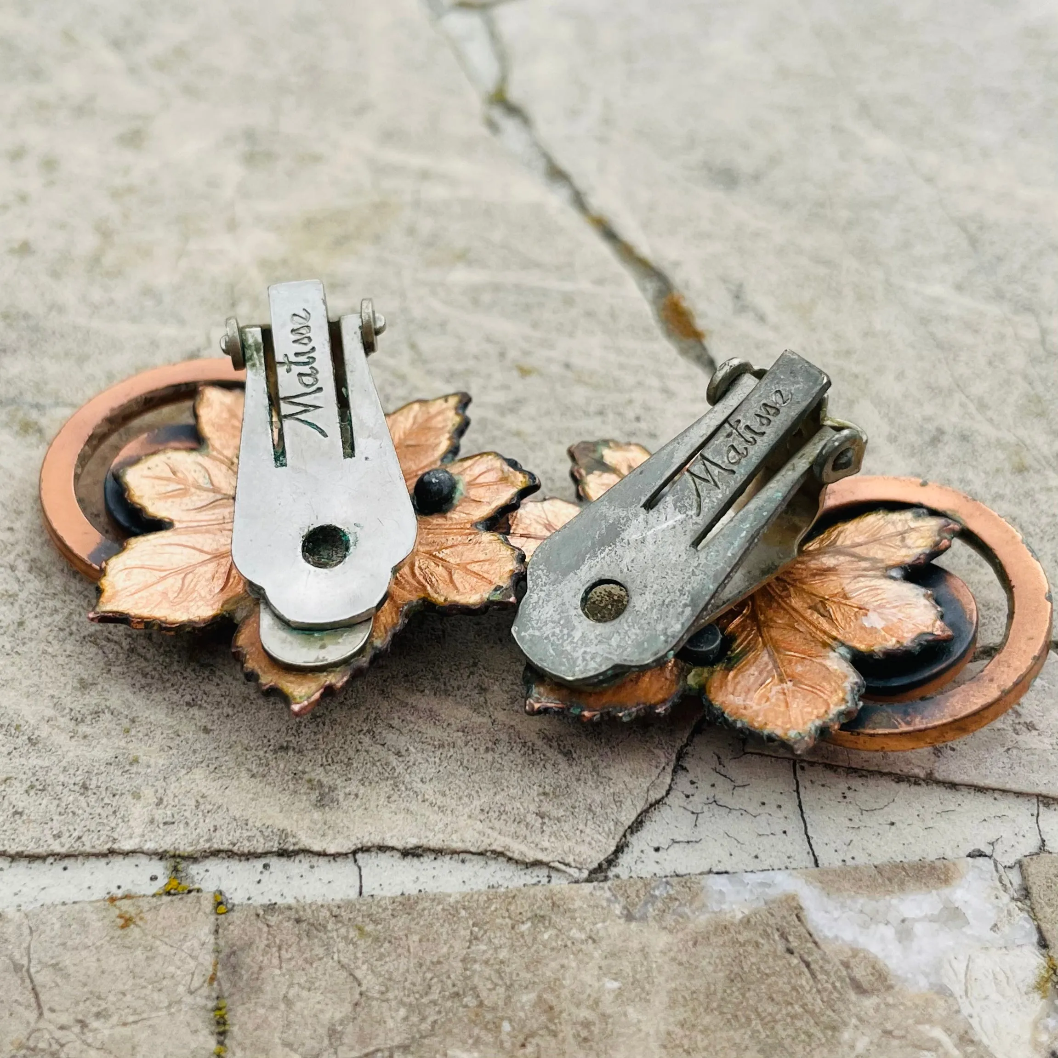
1. At what distance from the camera does the leaf-shaped earring at column 822, row 618 appear, in cm? Leave out the unit.
9.4
2. Is the metal clip back at column 316, row 479 less than 5 cm out from the lens?
Nope.
3. Estimate the distance from the camera to the peach enamel leaf at column 827, row 623. Measure in cm. Leave out the unit.
9.4
4. Could you figure out which of the spot at column 117, row 325 and the spot at column 844, row 729 is farther away?
spot at column 117, row 325
5. How much distance separates the camera from the copper ring at column 1016, row 638, in cm? Leave out the unit.
9.5
